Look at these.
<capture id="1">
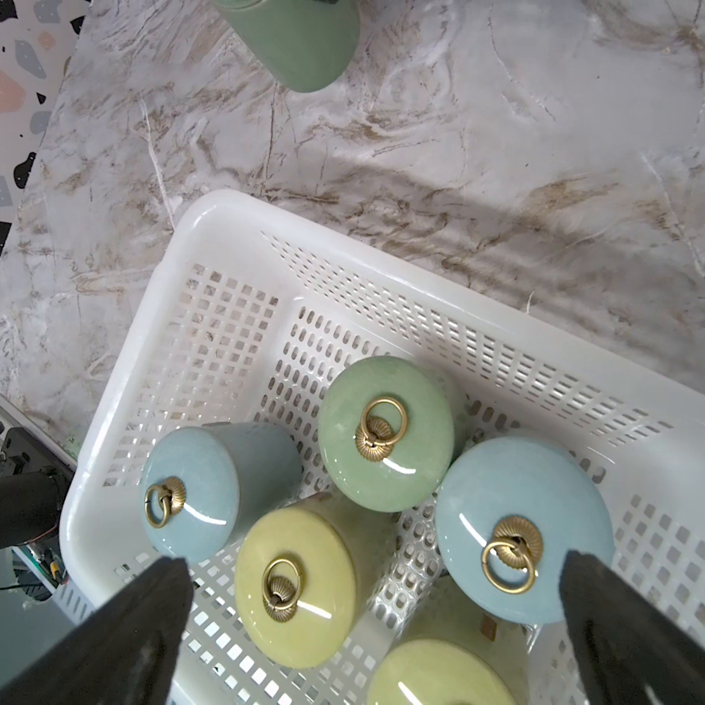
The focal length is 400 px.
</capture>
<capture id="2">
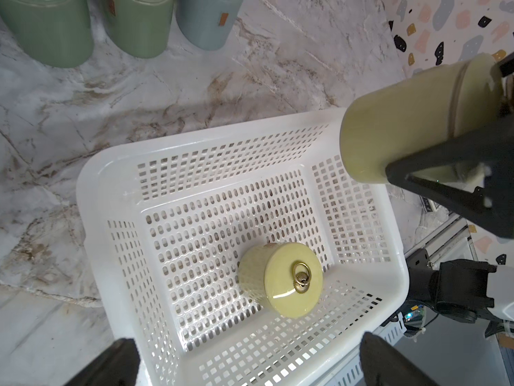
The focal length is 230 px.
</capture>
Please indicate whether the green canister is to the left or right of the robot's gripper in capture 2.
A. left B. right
A

